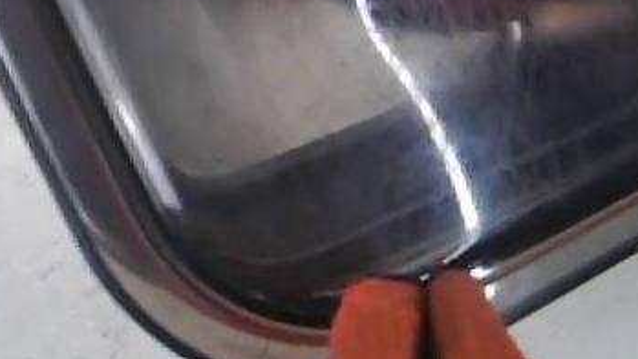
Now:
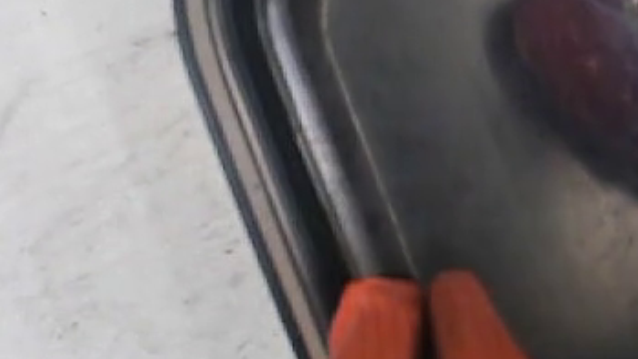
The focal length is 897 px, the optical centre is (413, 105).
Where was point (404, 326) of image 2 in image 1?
on the gripper
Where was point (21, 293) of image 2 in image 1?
out of view
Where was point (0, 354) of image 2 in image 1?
out of view
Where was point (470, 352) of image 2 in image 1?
on the gripper
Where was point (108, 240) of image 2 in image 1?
out of view
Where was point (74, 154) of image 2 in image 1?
out of view
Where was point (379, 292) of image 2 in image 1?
on the gripper
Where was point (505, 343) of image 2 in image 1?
on the gripper
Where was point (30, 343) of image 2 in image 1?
out of view
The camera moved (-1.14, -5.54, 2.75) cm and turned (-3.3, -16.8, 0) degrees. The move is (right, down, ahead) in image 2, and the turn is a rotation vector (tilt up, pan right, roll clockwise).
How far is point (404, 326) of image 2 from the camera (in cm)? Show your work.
Same point in image 1: it moves with the camera, so can't triangulate
Depth: about 9.9 cm
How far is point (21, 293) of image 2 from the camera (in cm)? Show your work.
Same point in image 1: out of view, so can't triangulate
Depth: about 16.8 cm
